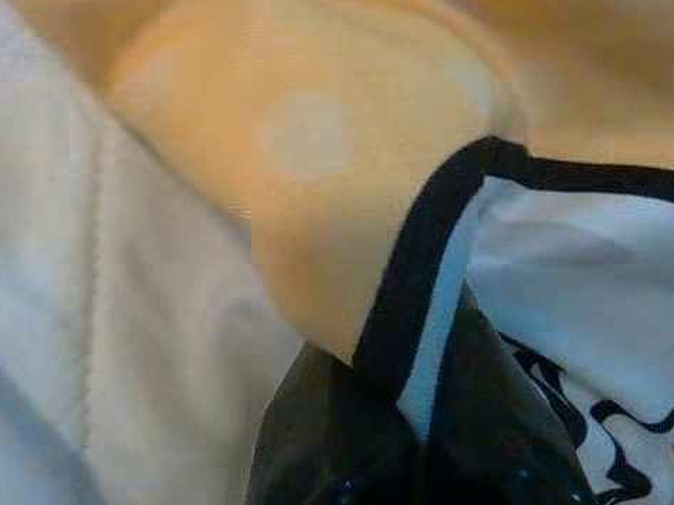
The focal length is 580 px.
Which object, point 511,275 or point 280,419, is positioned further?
point 511,275

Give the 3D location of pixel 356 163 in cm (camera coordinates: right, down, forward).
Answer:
(0.2, -0.9, 6.0)

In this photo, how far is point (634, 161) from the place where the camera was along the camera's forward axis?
8.7 cm

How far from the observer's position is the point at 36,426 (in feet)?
0.270

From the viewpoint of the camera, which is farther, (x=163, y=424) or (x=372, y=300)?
(x=163, y=424)

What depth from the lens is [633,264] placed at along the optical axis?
9.4cm

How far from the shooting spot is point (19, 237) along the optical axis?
0.283 feet

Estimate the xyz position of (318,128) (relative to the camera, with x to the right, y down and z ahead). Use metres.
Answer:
(-0.002, -0.013, 0.062)

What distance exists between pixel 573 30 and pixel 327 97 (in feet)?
0.131

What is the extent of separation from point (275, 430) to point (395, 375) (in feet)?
0.048

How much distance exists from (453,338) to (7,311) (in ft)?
0.212

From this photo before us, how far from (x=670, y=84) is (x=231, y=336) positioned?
0.076m

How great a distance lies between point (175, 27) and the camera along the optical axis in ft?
0.242

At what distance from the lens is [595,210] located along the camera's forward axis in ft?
0.282

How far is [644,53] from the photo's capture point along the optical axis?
3.13 inches

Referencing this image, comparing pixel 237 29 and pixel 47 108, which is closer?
pixel 237 29

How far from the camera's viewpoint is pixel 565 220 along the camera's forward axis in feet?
0.285

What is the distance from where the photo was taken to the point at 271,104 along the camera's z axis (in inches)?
2.53

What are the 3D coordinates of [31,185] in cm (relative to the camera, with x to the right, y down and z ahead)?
(-4.6, -1.0, 8.8)

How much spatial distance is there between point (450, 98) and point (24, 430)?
0.073 metres

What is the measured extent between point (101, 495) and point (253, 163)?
0.054 meters
